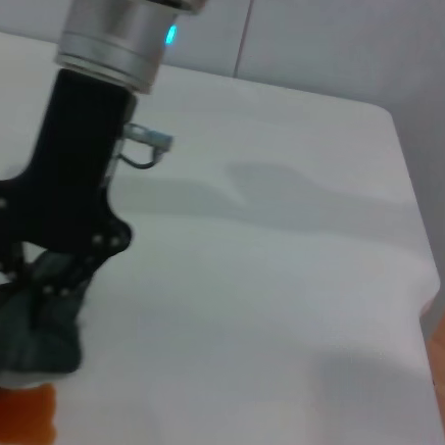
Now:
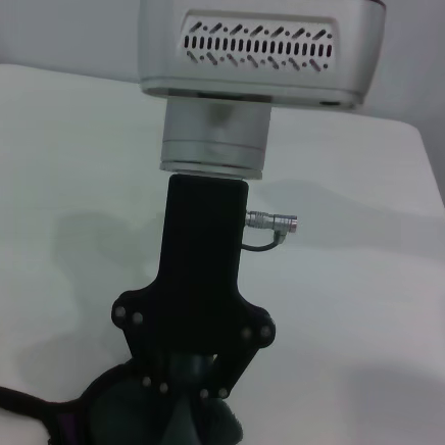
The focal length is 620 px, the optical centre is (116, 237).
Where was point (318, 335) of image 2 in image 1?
[285, 320]
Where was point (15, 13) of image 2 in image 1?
out of view
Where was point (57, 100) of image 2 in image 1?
[26, 68]
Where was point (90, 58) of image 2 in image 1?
[61, 25]
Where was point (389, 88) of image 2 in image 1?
[363, 70]
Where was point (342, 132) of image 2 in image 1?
[315, 113]
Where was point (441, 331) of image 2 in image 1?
[407, 319]
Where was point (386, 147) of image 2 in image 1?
[357, 130]
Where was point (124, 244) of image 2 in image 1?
hidden
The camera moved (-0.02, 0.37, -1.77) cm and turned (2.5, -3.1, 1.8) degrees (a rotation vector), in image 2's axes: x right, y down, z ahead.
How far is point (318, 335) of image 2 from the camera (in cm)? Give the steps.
In image 1: (285, 320)
Lens distortion: small
Without the rotation = (285, 320) rotated by (-2.5, 3.1, -1.8) degrees = (326, 343)
Parallax in x = 326 - 318 = 8 px, too small to triangulate
Depth by eye ≈ 45.3 cm
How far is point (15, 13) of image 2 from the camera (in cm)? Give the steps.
In image 1: out of view, so can't triangulate
Depth by eye ≈ 86.6 cm
